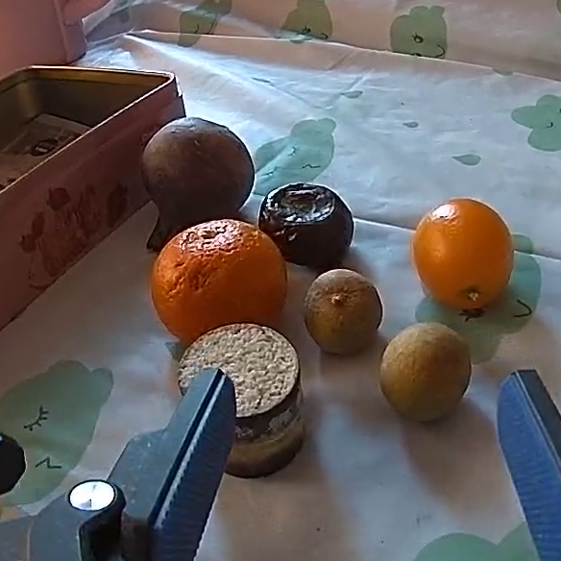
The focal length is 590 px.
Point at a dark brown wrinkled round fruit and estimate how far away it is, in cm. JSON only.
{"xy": [199, 170], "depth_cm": 23.1}
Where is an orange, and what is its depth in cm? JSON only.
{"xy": [220, 275], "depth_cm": 17.8}
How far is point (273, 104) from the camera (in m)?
0.345
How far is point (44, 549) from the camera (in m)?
0.061
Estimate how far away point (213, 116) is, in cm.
34.8
